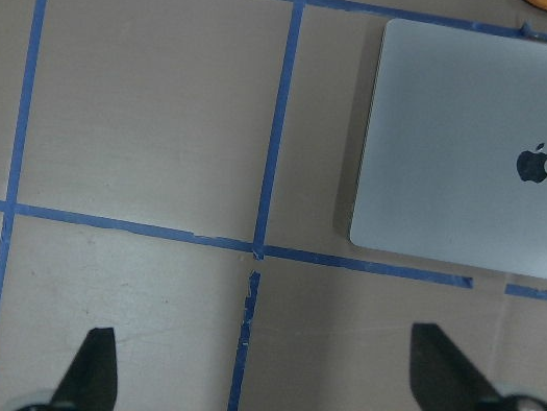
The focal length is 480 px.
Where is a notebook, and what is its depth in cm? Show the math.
Location: (449, 139)
Endpoints: (441, 260), (480, 33)
Size in the image = sqrt((480 - 441)**2 + (260 - 33)**2) = 230 px
Real size ~ 21.5 cm
Depth = focal length * real size / size in the image = 480 * 21.5 / 230 = 44.9 cm
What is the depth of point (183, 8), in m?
0.461
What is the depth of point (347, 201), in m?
0.461
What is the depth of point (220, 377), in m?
0.464
